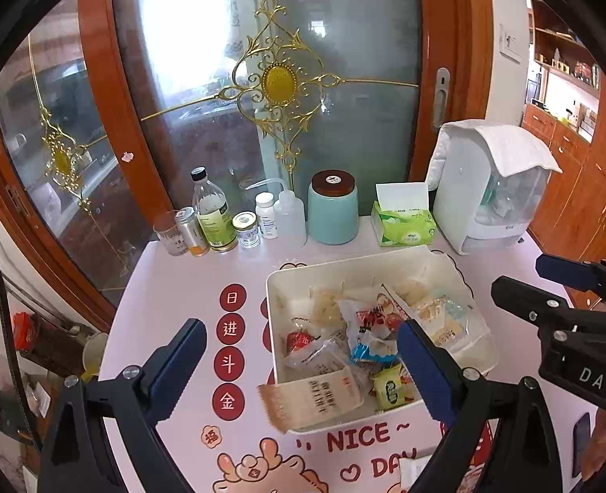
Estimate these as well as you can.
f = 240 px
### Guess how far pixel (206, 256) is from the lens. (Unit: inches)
20.8 inches

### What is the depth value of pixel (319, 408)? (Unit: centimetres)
23.1 centimetres

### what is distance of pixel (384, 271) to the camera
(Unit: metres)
0.414 metres

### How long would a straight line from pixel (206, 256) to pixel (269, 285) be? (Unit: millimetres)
238 millimetres

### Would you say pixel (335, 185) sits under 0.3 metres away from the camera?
No

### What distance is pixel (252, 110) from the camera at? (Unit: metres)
0.413 metres

